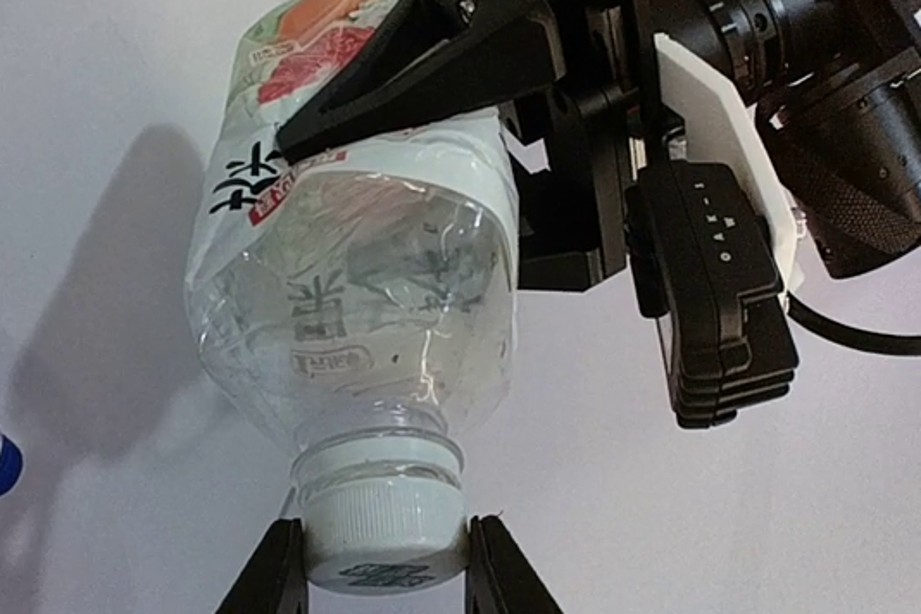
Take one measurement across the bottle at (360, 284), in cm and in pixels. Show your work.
Real size ≈ 7.1 cm
Endpoints: (188, 277), (512, 291)
Size in pixels = sqrt((512 - 188)^2 + (291 - 277)^2) = 324 px
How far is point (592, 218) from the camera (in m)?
0.169
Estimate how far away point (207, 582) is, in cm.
45.9
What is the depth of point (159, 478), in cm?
39.0
